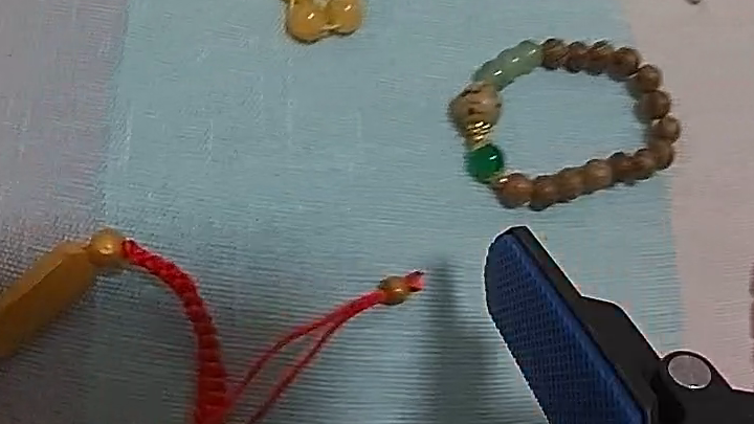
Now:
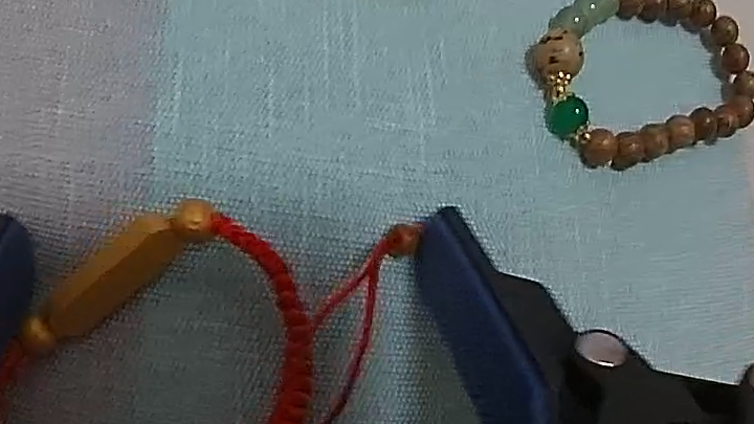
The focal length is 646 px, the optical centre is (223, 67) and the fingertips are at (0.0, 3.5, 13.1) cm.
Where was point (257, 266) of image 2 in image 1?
[170, 290]
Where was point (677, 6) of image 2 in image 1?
[600, 57]
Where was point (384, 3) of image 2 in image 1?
[319, 57]
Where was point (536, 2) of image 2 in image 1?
[462, 55]
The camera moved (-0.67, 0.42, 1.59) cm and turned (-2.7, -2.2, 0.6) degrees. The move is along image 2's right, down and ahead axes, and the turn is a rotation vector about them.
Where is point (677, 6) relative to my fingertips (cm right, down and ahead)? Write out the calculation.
Match in image 1: (600, 57)
Lens distortion: too large to triangulate
Estimated depth ≈ 13.6 cm
Right of the camera ≈ 11.7 cm
Down from the camera ≈ -1.6 cm
From the fingertips = (right, down, depth) - fingertips = (11.7, -1.6, 13.6) - (0.0, 3.5, 13.1) = (11.7, -5.1, 0.5) cm
Is that point where the fingertips would close? no
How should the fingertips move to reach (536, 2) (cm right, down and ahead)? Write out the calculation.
Match in image 1: (462, 55)
Lens distortion: too large to triangulate
Estimated depth ≈ 14.1 cm
Right of the camera ≈ 7.5 cm
Down from the camera ≈ -1.5 cm
From the fingertips = (right, down, depth) - fingertips = (7.5, -1.5, 14.1) - (0.0, 3.5, 13.1) = (7.5, -5.0, 1.0) cm
Is that point where the fingertips would close? no
